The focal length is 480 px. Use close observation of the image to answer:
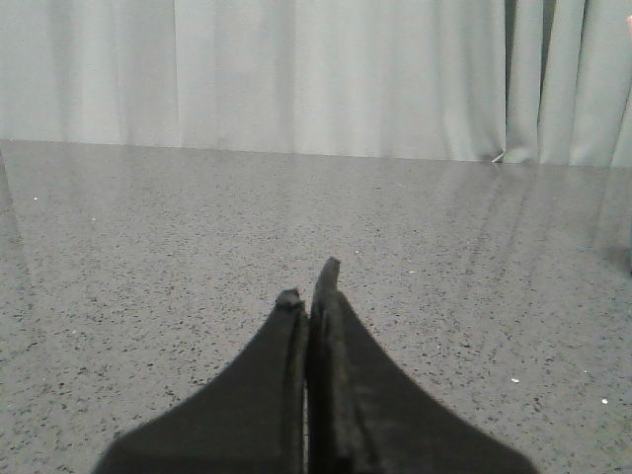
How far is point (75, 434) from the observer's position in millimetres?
217

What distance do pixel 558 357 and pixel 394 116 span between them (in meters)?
0.544

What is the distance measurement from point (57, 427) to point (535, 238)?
1.387 feet

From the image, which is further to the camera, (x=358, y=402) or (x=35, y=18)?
(x=35, y=18)

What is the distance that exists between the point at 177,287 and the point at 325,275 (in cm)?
24.1

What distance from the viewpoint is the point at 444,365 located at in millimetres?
276

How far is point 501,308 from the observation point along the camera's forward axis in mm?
341

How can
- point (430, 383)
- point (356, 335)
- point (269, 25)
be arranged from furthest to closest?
1. point (269, 25)
2. point (430, 383)
3. point (356, 335)

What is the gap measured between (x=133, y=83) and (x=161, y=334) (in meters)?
0.571

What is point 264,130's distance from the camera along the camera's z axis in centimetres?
78.2

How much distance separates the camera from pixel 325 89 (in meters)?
0.762

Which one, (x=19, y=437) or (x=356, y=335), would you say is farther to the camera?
(x=19, y=437)

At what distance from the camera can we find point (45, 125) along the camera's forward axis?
785mm

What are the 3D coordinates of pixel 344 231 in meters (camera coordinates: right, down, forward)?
(0.026, 0.016, 0.470)

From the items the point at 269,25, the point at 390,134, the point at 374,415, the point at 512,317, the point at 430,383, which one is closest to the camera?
the point at 374,415

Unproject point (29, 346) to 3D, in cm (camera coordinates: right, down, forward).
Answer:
(-16.3, 7.4, 27.7)

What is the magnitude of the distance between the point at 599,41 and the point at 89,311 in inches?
30.76

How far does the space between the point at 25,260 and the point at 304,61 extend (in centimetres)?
50.1

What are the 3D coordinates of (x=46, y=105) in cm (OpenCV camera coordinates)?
(-42.8, -17.4, 77.4)

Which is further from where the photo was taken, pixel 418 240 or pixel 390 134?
pixel 390 134

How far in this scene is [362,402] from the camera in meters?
0.071

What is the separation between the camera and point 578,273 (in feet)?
1.316

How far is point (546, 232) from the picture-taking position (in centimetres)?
49.1
